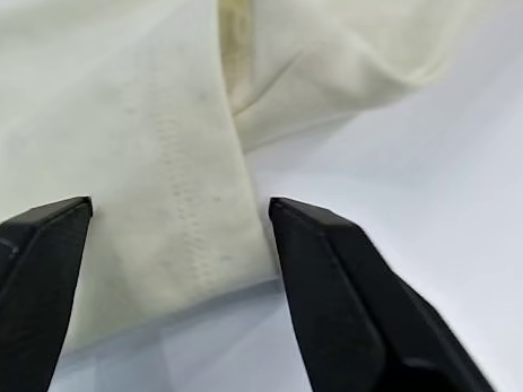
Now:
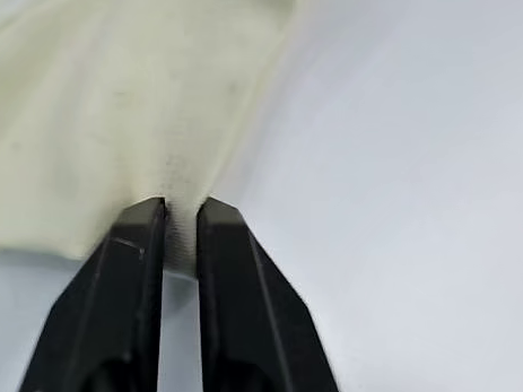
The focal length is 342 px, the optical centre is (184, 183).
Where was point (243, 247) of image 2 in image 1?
on the gripper
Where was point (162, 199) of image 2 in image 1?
on the gripper
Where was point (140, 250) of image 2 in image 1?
on the gripper
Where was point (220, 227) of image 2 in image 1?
on the gripper
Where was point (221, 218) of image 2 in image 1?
on the gripper
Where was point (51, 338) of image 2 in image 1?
on the gripper
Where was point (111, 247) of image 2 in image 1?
on the gripper
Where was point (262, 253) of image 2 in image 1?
on the gripper
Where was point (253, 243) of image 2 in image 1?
on the gripper
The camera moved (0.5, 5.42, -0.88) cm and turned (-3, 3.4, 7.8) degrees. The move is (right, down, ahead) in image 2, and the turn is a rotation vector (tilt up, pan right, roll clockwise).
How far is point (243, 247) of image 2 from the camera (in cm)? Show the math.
Same point in image 1: it moves with the camera, so can't triangulate
Depth ~ 7.0 cm
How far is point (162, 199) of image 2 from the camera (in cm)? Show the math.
Same point in image 1: it moves with the camera, so can't triangulate
Depth ~ 9.0 cm
